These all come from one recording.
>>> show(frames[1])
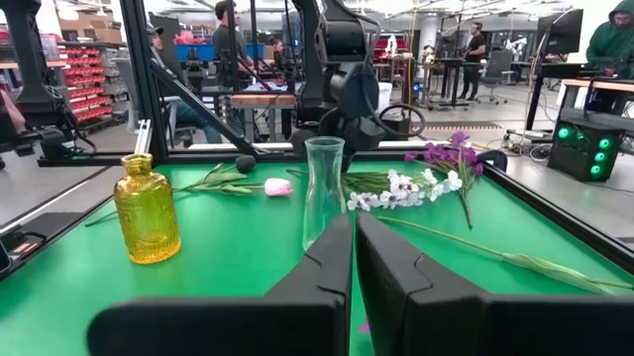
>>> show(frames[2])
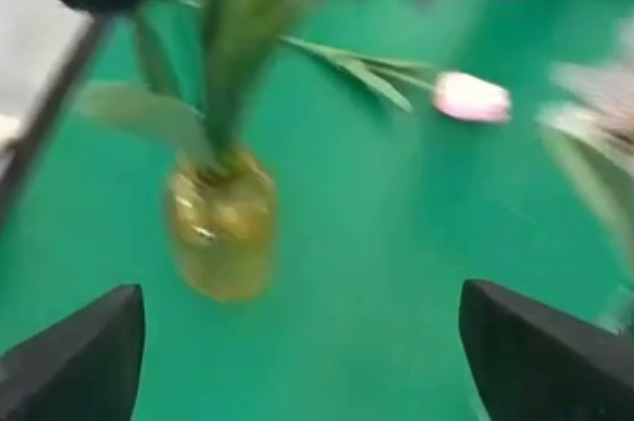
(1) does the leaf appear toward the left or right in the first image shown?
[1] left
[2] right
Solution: [2] right
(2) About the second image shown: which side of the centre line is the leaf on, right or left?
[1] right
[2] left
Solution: [2] left
